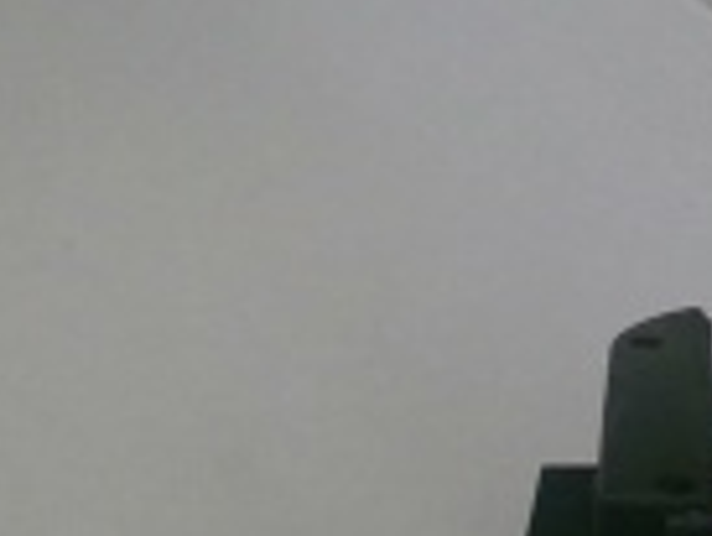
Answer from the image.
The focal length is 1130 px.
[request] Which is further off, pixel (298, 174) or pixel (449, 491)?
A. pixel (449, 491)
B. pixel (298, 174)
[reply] B. pixel (298, 174)
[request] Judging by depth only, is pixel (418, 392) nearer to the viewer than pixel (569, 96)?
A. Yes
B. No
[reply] A. Yes
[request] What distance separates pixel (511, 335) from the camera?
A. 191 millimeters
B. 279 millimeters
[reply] A. 191 millimeters
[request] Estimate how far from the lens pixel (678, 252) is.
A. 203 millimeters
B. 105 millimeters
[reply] A. 203 millimeters
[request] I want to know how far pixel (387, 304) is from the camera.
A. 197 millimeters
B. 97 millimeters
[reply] A. 197 millimeters
